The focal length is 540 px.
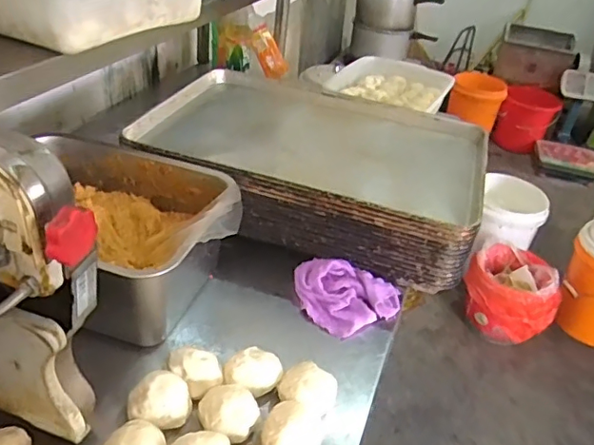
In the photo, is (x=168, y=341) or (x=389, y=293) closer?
(x=168, y=341)

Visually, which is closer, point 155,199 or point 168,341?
point 168,341

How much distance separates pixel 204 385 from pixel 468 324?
155.9 cm

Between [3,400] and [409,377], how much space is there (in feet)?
4.636

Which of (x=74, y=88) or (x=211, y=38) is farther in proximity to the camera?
(x=211, y=38)

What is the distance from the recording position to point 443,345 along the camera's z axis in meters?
1.917

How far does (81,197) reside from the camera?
79.0cm

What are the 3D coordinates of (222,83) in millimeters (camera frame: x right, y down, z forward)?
(-164, -306, 1192)

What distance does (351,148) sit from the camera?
1.049 meters

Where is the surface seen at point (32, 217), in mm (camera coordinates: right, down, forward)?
(-195, -4, 402)

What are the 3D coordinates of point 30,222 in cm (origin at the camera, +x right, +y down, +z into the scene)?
(-19.7, 0.0, 40.3)

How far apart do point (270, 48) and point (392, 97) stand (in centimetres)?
36.2

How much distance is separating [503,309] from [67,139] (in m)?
1.479

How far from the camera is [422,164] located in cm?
100.6

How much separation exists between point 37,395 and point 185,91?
2.307ft

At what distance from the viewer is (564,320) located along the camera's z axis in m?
2.052

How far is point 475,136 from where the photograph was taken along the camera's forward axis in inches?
42.02

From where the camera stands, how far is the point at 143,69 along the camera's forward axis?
1.442 m

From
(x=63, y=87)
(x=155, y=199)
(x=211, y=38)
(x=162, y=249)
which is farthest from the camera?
(x=211, y=38)

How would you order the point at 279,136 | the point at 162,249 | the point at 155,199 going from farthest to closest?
the point at 279,136 > the point at 155,199 > the point at 162,249

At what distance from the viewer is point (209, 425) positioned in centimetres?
60.8

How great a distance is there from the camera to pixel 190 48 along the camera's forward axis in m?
1.629

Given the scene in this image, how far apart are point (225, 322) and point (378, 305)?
246 millimetres
